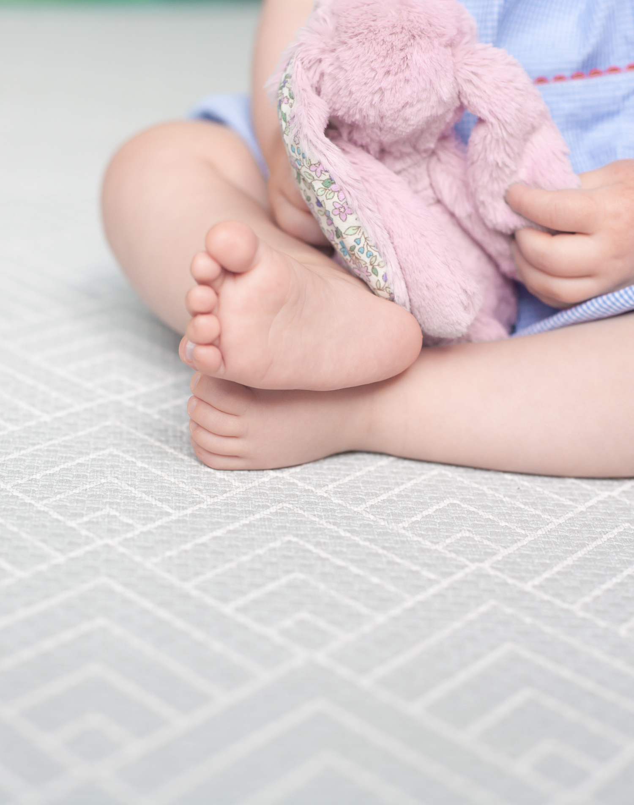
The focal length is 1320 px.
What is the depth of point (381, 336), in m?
0.658
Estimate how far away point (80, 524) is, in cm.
61.9
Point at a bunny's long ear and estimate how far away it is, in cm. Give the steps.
Position in the image: (333, 179)
Edge pixels: (290, 48), (408, 309)
Size in pixels = √((408 − 290)² + (309 − 48)²) = 286 px
True size ≈ 14.5 cm
Distance = focal length × true size / size in pixels = 1320 × 14.5 / 286 = 66.9 cm
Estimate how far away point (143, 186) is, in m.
0.790
